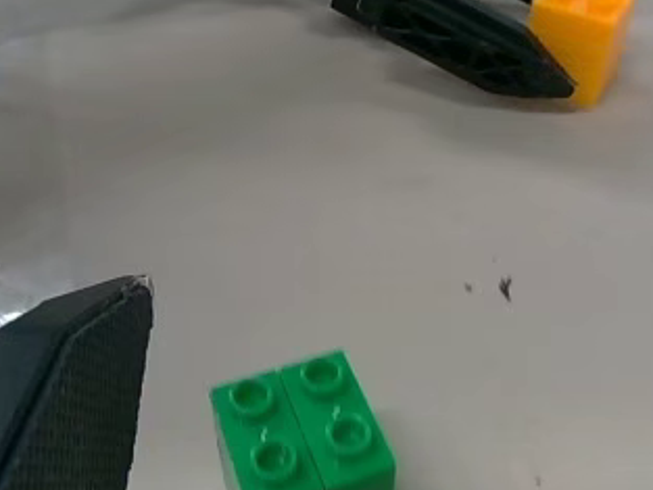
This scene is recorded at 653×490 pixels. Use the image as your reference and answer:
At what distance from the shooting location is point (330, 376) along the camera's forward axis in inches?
7.05

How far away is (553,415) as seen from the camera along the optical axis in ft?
0.693

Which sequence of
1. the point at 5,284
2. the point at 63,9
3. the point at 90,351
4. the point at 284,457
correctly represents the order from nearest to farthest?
the point at 90,351 < the point at 284,457 < the point at 5,284 < the point at 63,9

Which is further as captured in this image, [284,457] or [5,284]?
[5,284]

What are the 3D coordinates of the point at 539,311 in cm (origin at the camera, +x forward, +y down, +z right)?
(23.5, 1.9, 6.1)

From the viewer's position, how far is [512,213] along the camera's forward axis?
0.263 meters

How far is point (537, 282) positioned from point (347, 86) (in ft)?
0.368

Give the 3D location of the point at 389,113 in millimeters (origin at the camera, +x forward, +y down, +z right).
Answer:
(300, -48, 23)

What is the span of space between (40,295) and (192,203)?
56 mm

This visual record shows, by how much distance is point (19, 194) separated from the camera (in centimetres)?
27.0

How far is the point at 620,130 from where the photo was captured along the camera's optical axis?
0.963 feet

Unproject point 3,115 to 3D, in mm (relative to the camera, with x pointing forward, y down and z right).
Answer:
(298, -47, -116)

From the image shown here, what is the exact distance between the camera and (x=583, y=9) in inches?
11.29

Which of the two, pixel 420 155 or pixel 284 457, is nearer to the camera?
pixel 284 457

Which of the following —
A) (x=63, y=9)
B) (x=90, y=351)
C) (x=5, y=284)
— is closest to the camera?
(x=90, y=351)

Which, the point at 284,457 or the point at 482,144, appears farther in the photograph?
the point at 482,144

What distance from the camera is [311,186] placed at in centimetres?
27.2

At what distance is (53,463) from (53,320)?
0.051 ft

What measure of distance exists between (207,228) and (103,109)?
0.075 metres

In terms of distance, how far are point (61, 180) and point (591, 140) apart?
18.3cm

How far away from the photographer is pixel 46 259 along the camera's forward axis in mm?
251

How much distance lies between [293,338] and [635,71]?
7.30 inches

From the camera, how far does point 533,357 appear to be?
8.82 inches
